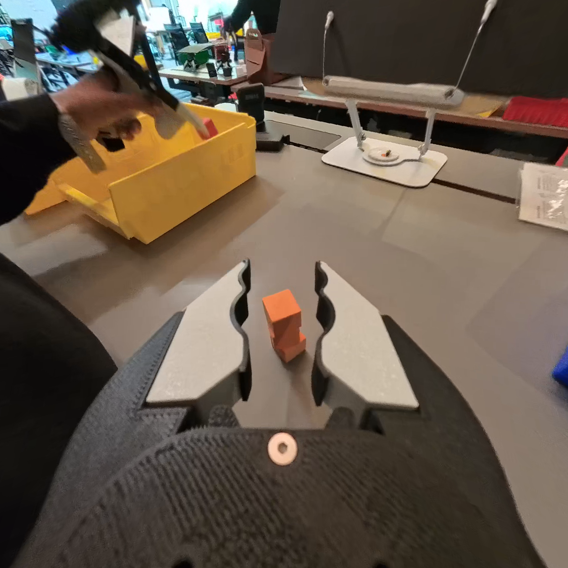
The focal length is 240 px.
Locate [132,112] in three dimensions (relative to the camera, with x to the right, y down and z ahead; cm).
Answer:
(-21.4, -24.2, 33.6)

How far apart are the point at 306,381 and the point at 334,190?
0.354m

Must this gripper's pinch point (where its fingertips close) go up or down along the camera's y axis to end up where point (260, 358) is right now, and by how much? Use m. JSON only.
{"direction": "down", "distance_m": 0.091}

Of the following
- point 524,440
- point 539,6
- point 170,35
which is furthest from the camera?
point 170,35

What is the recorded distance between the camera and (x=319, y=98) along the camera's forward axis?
168.7 cm

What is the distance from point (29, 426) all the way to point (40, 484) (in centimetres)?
3.8

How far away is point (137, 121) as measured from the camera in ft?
1.172

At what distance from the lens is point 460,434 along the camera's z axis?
0.056 m

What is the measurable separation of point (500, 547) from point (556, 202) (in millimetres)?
556

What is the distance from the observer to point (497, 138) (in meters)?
1.327

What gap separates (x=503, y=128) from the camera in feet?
3.980

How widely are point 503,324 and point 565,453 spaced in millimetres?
115

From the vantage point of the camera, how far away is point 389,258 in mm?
327

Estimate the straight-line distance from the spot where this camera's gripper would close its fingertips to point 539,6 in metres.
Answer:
0.424

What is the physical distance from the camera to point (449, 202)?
402 mm

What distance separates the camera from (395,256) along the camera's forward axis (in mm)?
327

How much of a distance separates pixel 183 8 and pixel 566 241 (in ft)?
22.422

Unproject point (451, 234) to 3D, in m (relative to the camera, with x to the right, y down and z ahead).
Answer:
(0.247, -0.074, 0.352)

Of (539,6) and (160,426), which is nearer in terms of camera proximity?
(160,426)

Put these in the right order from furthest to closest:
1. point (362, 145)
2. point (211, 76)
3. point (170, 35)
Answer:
point (170, 35)
point (211, 76)
point (362, 145)

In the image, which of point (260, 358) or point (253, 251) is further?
point (253, 251)

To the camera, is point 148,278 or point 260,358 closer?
point 260,358

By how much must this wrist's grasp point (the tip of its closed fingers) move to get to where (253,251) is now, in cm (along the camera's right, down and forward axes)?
(-4.5, -3.4, 19.7)

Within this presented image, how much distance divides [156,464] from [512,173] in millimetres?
660

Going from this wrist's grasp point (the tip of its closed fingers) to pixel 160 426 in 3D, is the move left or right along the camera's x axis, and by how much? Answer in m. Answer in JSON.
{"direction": "left", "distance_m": 0.030}

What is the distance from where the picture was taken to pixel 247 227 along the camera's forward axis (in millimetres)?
387

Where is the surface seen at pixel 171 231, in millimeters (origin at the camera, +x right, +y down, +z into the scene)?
(-184, -85, 389)
